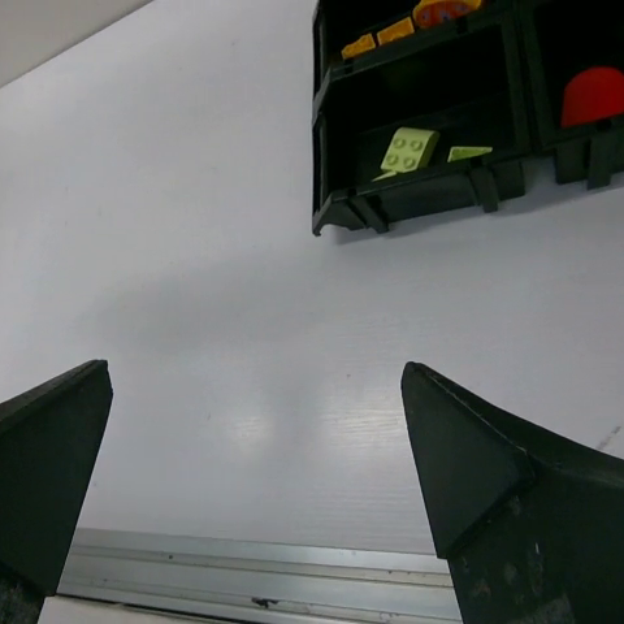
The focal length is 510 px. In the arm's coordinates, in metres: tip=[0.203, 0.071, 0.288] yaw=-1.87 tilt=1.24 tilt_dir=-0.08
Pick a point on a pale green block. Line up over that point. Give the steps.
Pale green block: pixel (411, 148)
Going straight down, the gripper lands at: (466, 432)
Offset right in the picture: about -0.013 m
Offset up in the picture: about 0.230 m
Picture right, in the arm's axes = (cos(yaw), sin(yaw)) = (cos(-1.87), sin(-1.87)) = (-0.295, -0.956)
Picture up, in the arm's axes = (-sin(yaw), cos(yaw)) = (0.956, -0.295)
Move = offset right * picture right + offset up * picture up = -0.013 * (-0.295, -0.956) + 0.230 * (0.956, -0.295) = (0.224, -0.055) m
Goal = tip + move = (0.203, 0.071) + (0.224, -0.055) = (0.427, 0.016) m
Length of the move = sqrt(0.224^2 + (-0.055)^2) = 0.231 m
Already lined up (within 0.02 m)? 0.231 >= 0.02, so no
